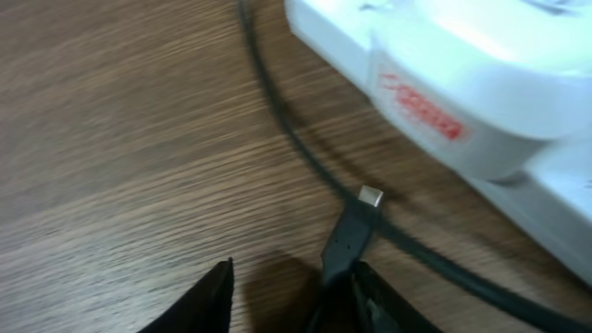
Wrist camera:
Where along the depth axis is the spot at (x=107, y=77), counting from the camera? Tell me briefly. About 15.0 cm from the camera.
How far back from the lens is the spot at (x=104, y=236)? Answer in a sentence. Its depth is about 12.0 cm.
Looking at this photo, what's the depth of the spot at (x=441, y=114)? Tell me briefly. 6.7 cm.
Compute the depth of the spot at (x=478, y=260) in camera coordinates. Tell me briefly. 9.8 cm.
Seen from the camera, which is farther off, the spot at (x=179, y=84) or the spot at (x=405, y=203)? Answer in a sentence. My answer is the spot at (x=179, y=84).
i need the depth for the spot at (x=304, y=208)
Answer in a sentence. The camera is 11.3 cm from the spot at (x=304, y=208).
